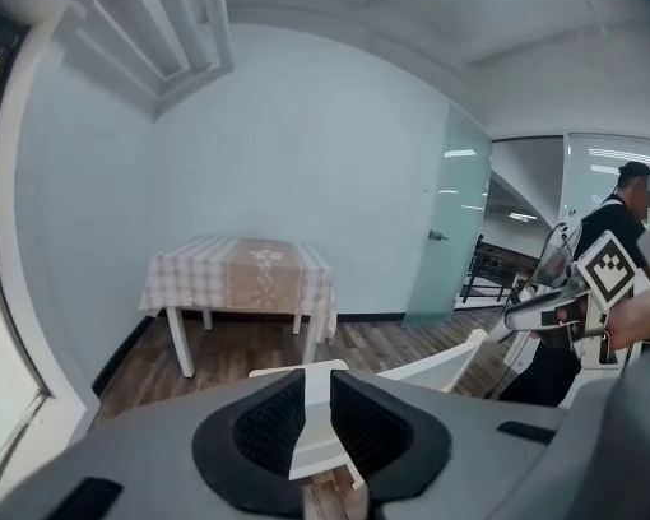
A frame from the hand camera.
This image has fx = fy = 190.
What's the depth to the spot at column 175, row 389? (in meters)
about 0.766 meters
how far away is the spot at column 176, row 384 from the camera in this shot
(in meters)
about 0.801 meters
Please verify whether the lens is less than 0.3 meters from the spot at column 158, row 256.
no
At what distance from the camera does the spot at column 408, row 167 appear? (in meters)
about 1.611 meters
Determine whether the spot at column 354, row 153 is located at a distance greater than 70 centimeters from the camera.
yes
